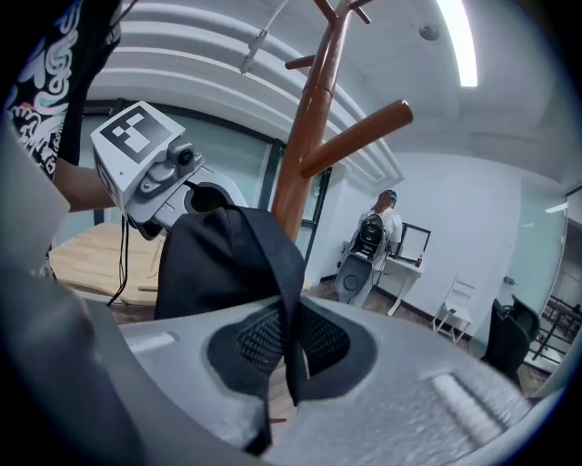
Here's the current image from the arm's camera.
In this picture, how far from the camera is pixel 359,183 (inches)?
81.3 inches
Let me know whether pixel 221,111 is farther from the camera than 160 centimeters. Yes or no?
no
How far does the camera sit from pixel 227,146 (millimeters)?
1204 millimeters
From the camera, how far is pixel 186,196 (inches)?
4.7 inches
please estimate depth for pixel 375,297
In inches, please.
76.7 inches
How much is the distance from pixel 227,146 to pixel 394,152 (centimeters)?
278.0 centimeters
